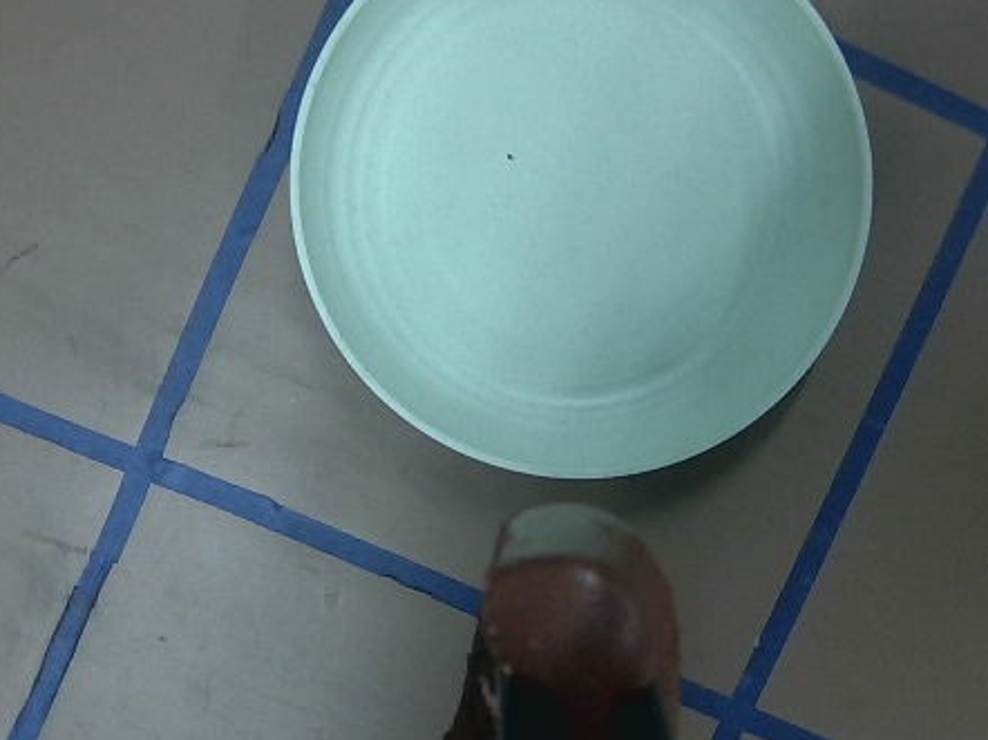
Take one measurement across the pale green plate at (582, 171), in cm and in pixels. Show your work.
True size ≈ 20.0 cm
Opposite edges: (291, 184), (870, 184)
Size in pixels = 870 − 291 = 579 px
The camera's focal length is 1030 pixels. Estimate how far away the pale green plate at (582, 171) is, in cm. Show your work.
Distance from the camera = focal length × true size / size in pixels = 1030 × 20.0 / 579 = 35.6 cm
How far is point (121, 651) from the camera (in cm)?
38.0
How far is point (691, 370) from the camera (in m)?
0.376
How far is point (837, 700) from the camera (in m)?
0.391
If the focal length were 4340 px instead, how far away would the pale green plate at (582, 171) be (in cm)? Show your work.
Distance from the camera = focal length × true size / size in pixels = 4340 × 20.0 / 579 = 149.9 cm
